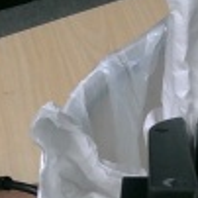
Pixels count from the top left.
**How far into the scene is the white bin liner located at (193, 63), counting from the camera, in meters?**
I'd estimate 0.123 meters.

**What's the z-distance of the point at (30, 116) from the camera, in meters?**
That's 0.533 meters.

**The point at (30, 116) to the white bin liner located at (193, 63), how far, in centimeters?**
Roughly 42.6 centimeters.

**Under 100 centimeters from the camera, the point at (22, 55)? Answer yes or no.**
Yes.

